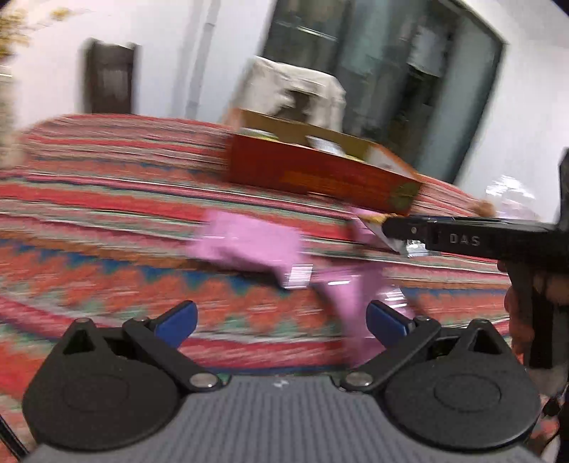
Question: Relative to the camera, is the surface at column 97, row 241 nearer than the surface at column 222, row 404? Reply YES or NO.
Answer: NO.

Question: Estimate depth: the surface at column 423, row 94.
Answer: About 2655 mm from the camera.

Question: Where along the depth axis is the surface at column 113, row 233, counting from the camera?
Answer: Roughly 213 mm.

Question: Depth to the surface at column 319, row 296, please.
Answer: Around 220 mm.

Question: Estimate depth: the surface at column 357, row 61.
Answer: It's about 2033 mm away.

